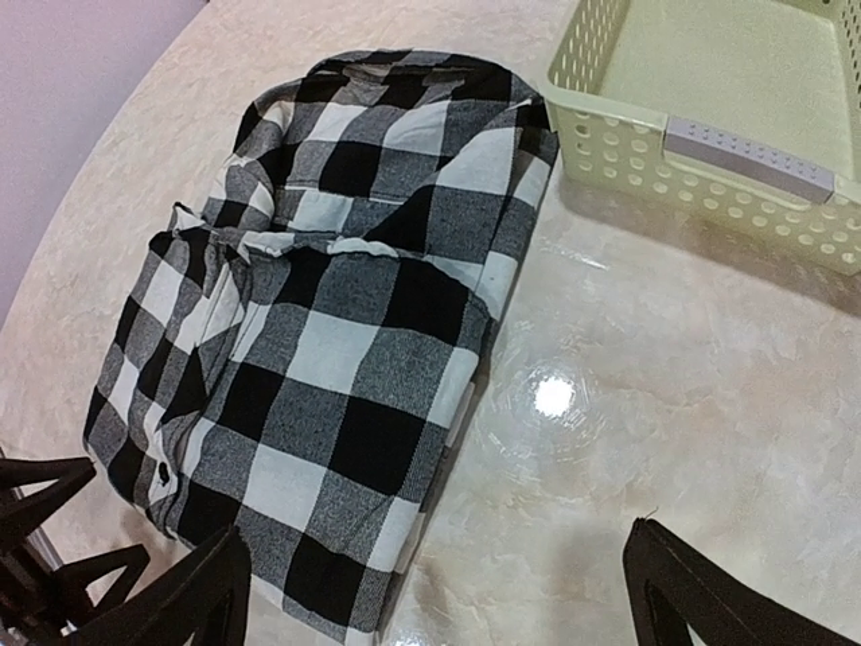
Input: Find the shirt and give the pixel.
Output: x=338, y=350
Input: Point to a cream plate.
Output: not in this picture
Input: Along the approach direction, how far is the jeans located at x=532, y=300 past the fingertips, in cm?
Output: no jeans in view
